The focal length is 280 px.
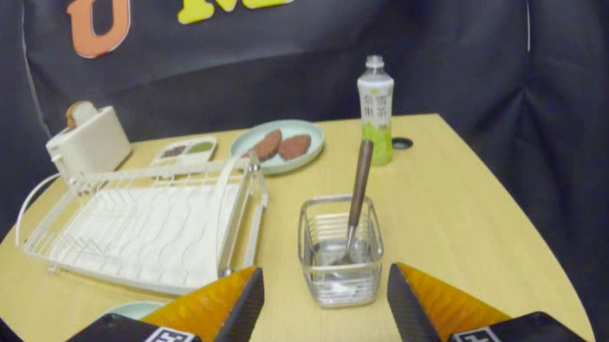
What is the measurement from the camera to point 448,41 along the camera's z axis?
2.014ft

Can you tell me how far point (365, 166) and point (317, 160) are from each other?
0.294 meters

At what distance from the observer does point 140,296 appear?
0.901 ft

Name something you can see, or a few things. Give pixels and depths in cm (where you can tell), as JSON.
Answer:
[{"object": "small wire basket", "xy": [340, 262]}, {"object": "pale plate", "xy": [134, 311], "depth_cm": 24.4}, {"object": "light wooden table", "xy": [460, 223], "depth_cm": 34.6}, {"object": "white toaster", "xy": [88, 141]}, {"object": "small divided tray", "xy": [186, 150], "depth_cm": 65.3}, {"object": "green label", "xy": [376, 111], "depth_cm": 41.5}]

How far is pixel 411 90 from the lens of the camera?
2.309ft

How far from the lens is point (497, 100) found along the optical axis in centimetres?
67.5

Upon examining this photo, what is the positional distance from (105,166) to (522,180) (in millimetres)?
1212

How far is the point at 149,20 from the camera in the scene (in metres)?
0.602

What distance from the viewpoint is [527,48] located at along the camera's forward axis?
55.9cm

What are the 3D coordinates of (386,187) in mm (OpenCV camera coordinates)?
(134, 32, 444)

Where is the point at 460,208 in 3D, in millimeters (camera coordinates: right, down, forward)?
(234, 67, 373)

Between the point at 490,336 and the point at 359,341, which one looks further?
the point at 359,341

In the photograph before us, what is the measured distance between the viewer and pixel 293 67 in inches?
27.22

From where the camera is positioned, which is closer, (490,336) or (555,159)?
(490,336)

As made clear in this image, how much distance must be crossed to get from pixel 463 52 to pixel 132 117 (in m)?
1.041

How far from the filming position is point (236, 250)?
0.350 metres

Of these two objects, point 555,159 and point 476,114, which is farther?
point 476,114

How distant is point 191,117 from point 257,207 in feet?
1.669
